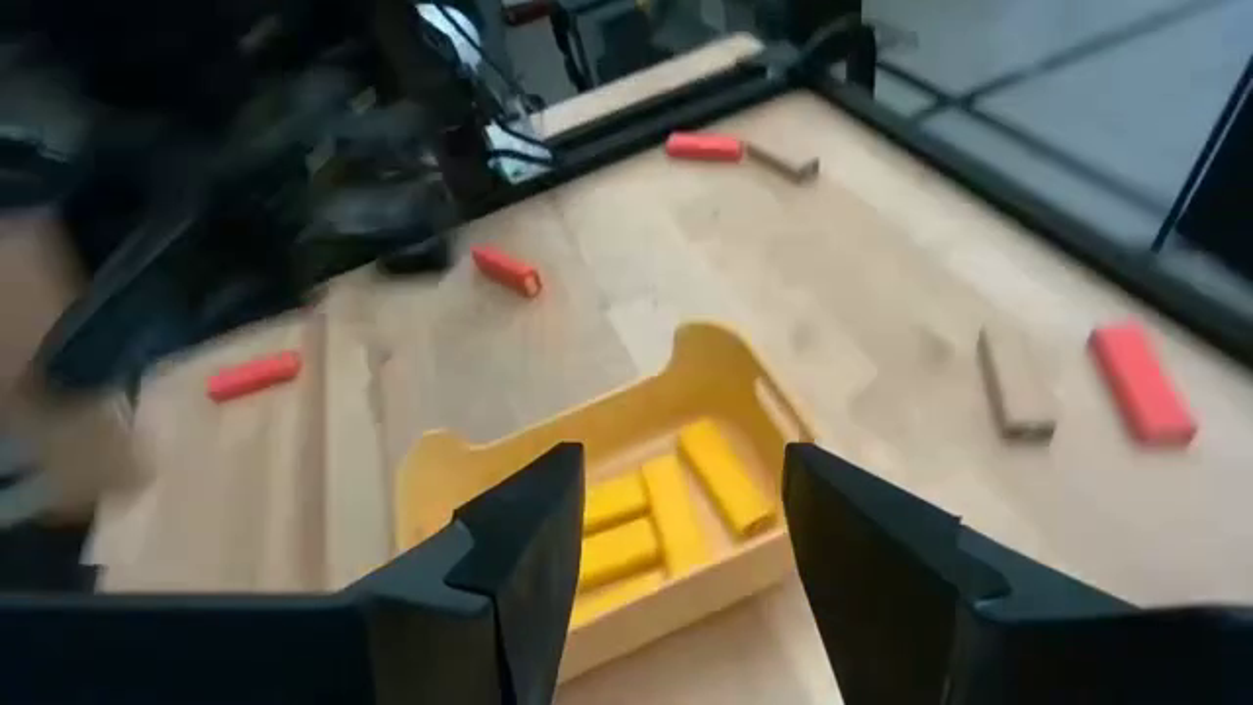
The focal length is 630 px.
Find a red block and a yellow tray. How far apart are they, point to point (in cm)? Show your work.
Red block: at (1156, 412), depth ≈ 32.8 cm
Yellow tray: at (715, 384), depth ≈ 37.8 cm
Offset across the image ≈ 22.5 cm
Depth offset = 37.8 - 32.8 = 5.0 cm
Distance = sqrt(offset across the image^2 + depth offset^2) = sqrt(22.5^2 + 5.0^2) = 23.0 cm
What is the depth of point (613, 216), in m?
0.590
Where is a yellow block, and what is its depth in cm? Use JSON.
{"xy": [746, 508], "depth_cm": 34.1}
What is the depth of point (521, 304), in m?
0.531
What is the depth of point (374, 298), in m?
0.587
